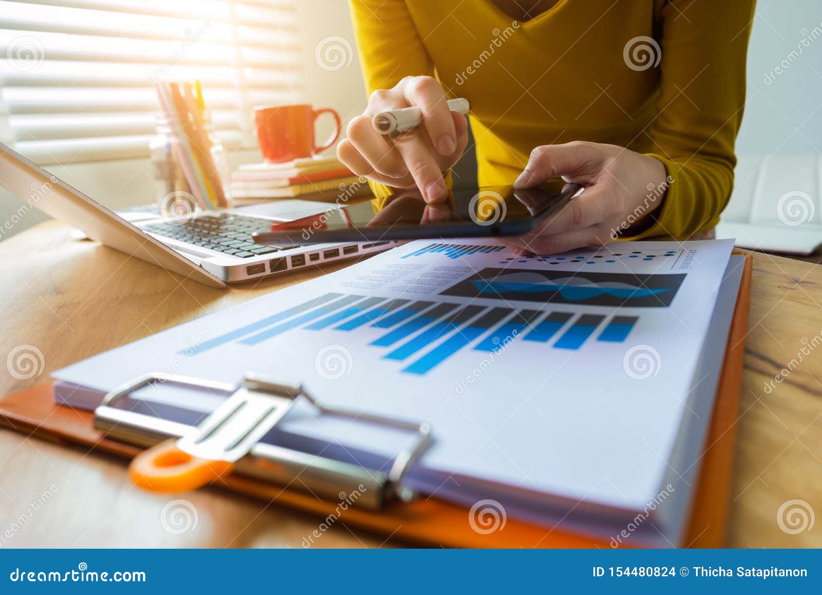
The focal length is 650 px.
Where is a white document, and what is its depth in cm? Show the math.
Position in the image: (479, 363)
Opposite edges: (60, 373), (696, 368)
Size in pixels = √((696 − 60)² + (373 − 368)²) = 636 px
Real size ≈ 23.2 cm
Distance = focal length × real size / size in pixels = 650 × 23.2 / 636 = 23.7 cm
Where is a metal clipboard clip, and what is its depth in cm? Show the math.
Position in the image: (244, 442)
Opposite edges: (94, 422), (412, 462)
Size in pixels = √((412 − 94)² + (462 − 422)²) = 321 px
Real size ≈ 9.5 cm
Distance = focal length × real size / size in pixels = 650 × 9.5 / 321 = 19.2 cm
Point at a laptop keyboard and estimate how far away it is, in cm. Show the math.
Position in the image: (218, 233)
Opposite edges: (144, 226), (280, 248)
Size in pixels = √((280 − 144)² + (248 − 226)²) = 138 px
Real size ≈ 9.9 cm
Distance = focal length × real size / size in pixels = 650 × 9.9 / 138 = 46.6 cm
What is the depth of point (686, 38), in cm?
46.2
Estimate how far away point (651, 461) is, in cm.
17.3
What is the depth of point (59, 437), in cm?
21.8
